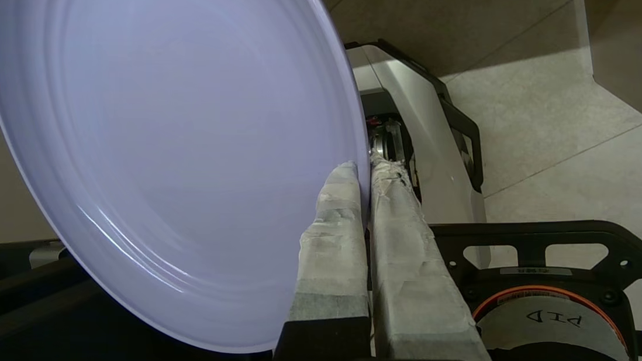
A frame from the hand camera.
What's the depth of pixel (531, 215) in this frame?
Roughly 102.4 cm.
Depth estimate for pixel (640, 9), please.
51.3 cm or so.
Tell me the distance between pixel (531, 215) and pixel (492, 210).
About 10.1 cm, straight-line.
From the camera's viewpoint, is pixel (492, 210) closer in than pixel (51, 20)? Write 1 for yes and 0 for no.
0
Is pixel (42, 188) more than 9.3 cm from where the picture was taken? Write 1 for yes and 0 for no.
1
